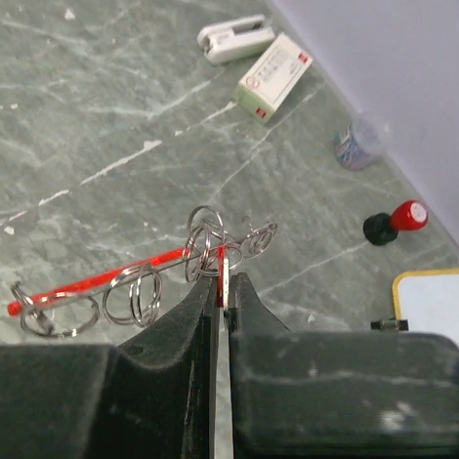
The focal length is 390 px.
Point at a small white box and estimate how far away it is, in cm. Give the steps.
Position in the image: (275, 73)
Edges: (255, 64), (290, 91)
Apparent size = √((290 - 255)² + (91 - 64)²) = 44 px
True size ≈ 5.5 cm
Depth = focal length × true size / apparent size = 390 × 5.5 / 44 = 48.8 cm
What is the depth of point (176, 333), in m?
0.09
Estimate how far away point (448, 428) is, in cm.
2.9
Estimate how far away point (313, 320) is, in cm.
43.3
